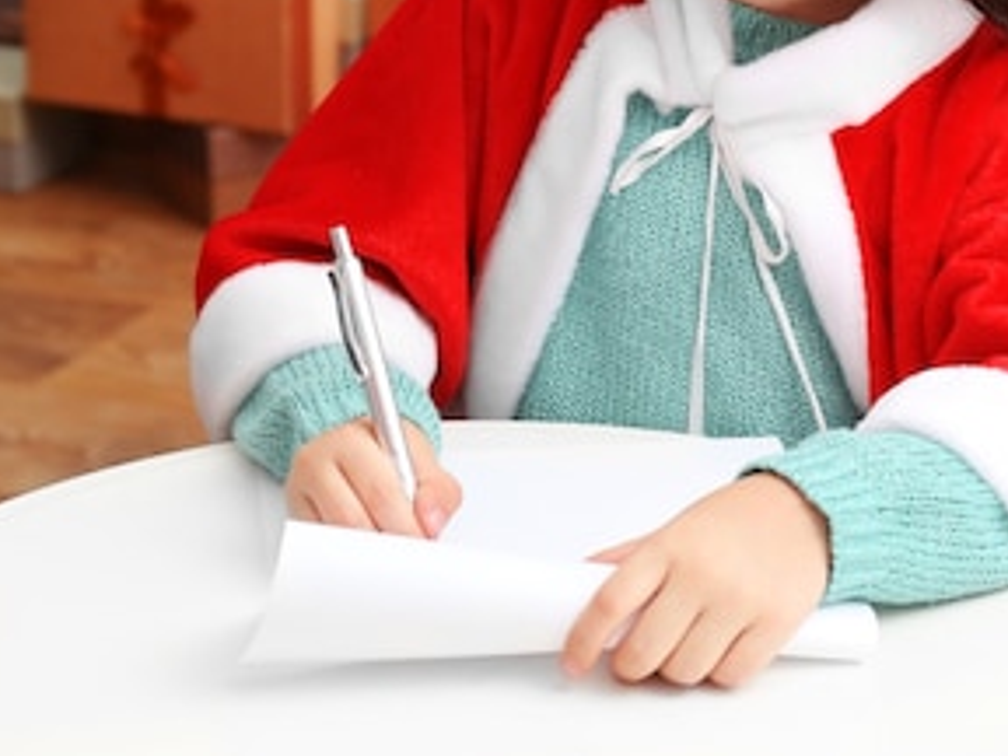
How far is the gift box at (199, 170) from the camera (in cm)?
288.7
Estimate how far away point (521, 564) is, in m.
1.039
